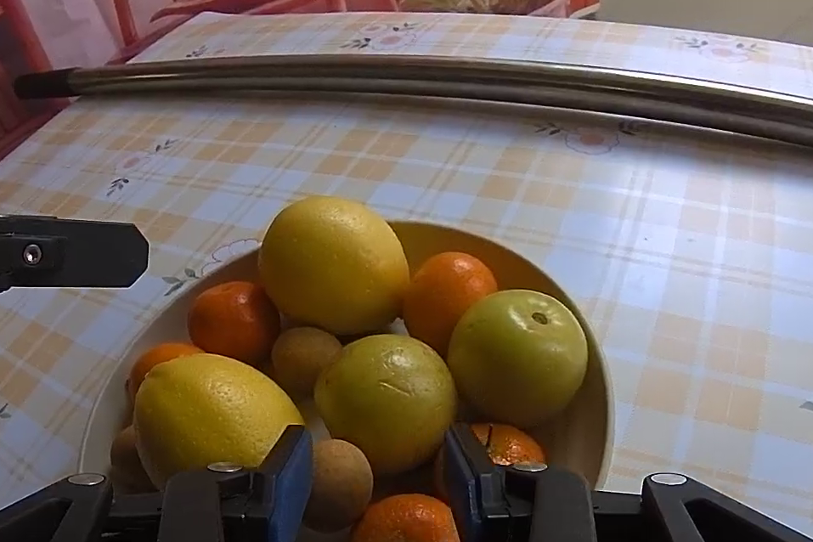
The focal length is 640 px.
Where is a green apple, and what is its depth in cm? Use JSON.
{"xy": [517, 349], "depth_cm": 19.5}
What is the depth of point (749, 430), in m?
0.197
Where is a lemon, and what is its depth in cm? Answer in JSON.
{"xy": [333, 265], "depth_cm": 23.8}
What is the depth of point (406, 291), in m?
0.246
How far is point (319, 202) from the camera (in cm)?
25.2
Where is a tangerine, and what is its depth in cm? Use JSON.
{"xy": [234, 318], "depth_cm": 24.8}
